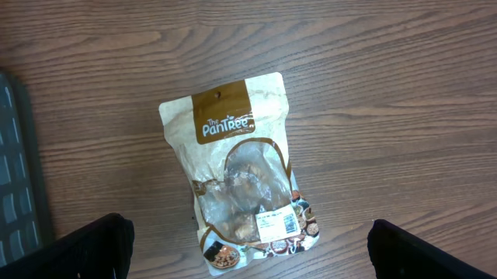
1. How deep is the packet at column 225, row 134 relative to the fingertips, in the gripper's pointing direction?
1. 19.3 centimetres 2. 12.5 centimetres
1.
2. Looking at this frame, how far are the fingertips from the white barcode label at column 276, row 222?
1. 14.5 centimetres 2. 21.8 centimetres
2.
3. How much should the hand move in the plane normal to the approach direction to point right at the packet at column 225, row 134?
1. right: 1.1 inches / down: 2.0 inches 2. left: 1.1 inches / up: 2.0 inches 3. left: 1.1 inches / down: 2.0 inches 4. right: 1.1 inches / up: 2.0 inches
3.
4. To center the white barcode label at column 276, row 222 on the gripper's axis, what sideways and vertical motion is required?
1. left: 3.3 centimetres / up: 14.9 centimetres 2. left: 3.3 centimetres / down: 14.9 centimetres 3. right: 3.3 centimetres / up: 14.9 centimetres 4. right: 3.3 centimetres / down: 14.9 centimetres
4.
